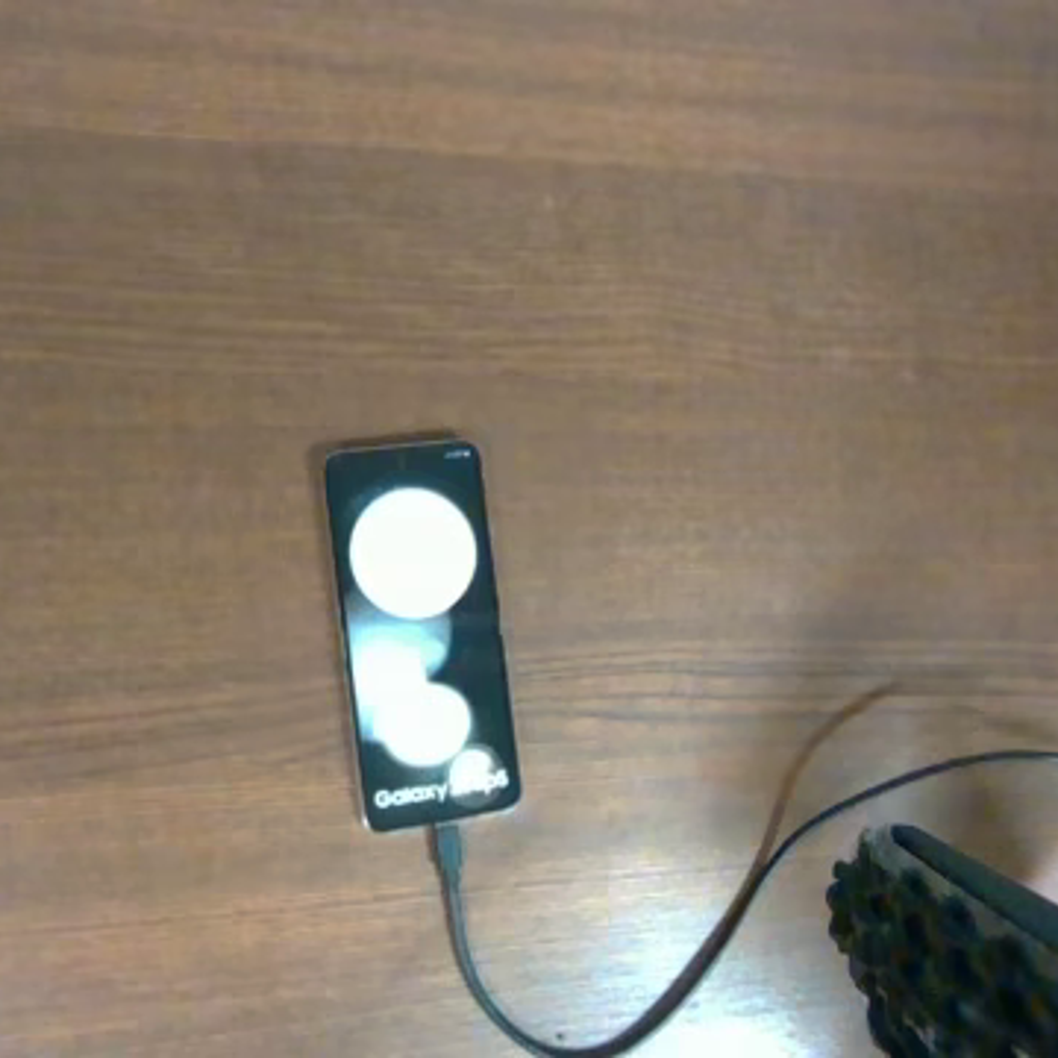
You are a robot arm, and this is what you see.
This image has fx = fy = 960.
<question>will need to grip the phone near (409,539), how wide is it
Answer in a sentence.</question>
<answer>The phone near (409,539) has a width of 6.9 cm.</answer>
